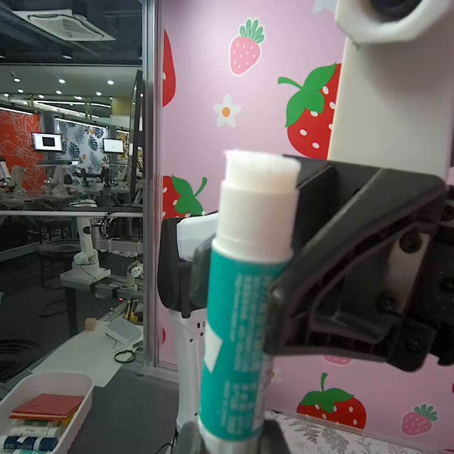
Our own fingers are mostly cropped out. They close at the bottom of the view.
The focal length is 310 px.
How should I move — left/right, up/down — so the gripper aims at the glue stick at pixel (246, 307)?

Right 0.4cm / up 4.6cm.

